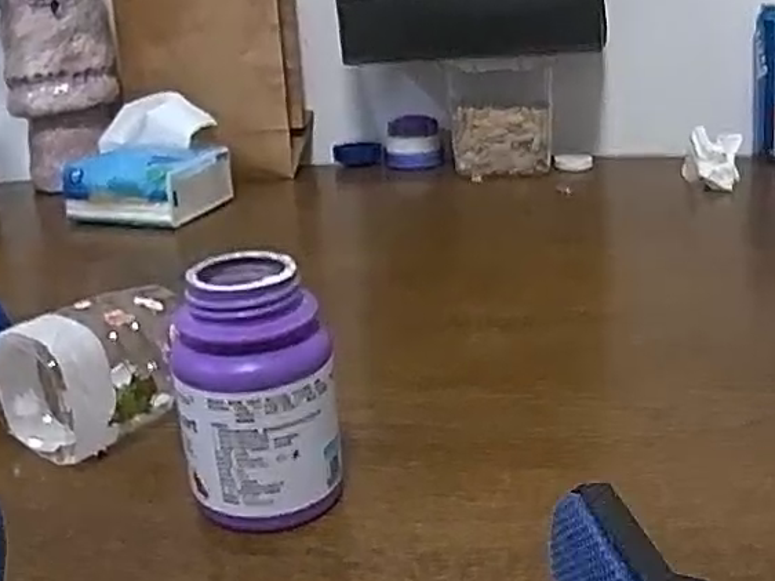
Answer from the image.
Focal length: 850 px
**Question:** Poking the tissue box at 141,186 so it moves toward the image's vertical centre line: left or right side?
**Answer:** left

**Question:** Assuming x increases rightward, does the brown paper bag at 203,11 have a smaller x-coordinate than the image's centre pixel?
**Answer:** yes

